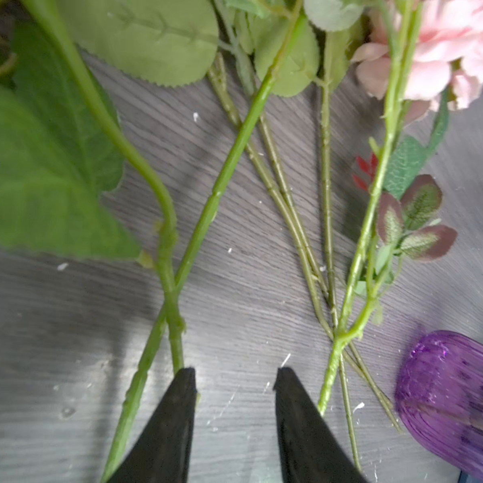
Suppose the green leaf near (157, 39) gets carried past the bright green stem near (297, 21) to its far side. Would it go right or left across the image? right
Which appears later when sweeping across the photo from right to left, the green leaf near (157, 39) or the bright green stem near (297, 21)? the green leaf
